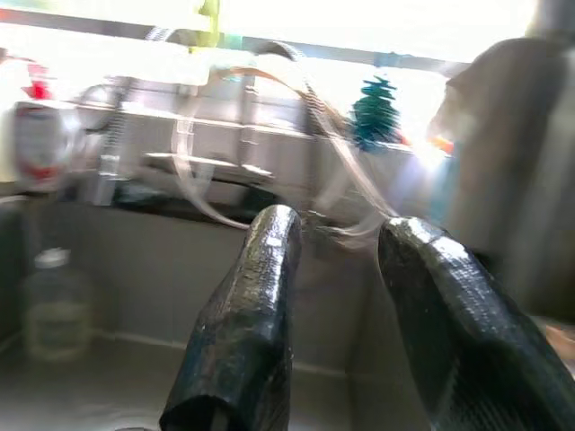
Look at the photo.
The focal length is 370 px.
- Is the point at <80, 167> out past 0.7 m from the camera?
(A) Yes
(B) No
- (B) No
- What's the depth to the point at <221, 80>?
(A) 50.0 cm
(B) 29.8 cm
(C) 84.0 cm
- (A) 50.0 cm
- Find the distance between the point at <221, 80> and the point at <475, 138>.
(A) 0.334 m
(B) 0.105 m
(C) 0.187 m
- (A) 0.334 m
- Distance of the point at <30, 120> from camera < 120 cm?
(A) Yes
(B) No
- (A) Yes
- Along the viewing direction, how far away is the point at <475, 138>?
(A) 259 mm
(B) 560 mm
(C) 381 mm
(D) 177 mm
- (C) 381 mm
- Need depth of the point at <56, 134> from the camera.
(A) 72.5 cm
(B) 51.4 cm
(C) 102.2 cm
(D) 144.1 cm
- (B) 51.4 cm
